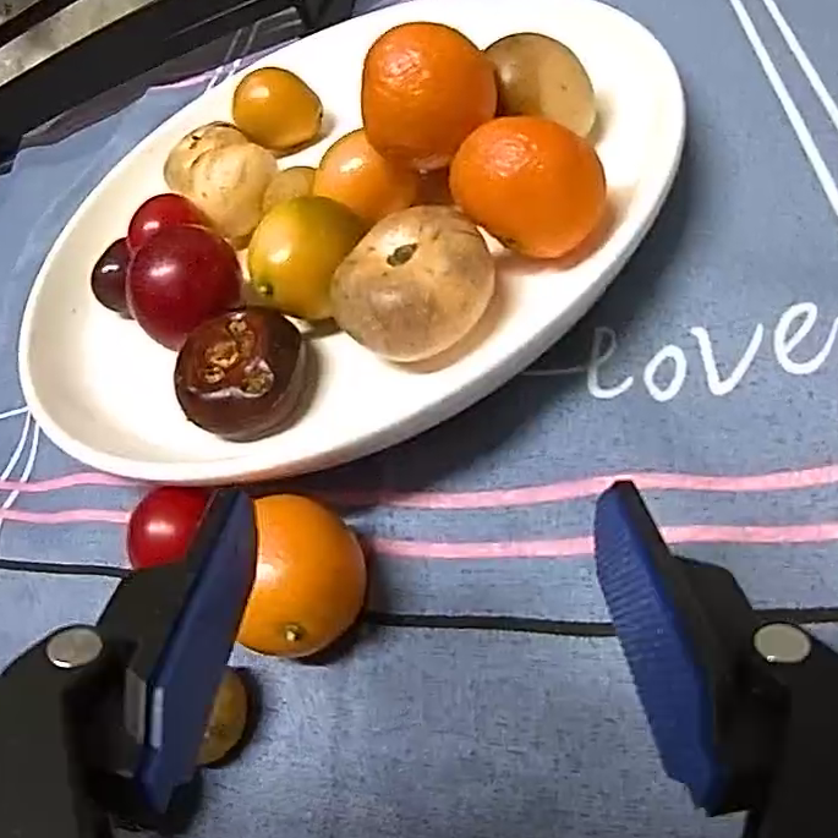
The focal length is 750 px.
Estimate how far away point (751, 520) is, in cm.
14.5
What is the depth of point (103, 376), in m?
0.251
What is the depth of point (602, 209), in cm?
20.2
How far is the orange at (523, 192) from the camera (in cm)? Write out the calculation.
True span ≈ 3.5 cm
Opposite edges: (492, 232), (572, 132)
Span in pixels = √((572 - 492)² + (232 - 132)²) = 128 px
Distance = focal length × true span / span in pixels = 750 × 3.5 / 128 = 20.5 cm
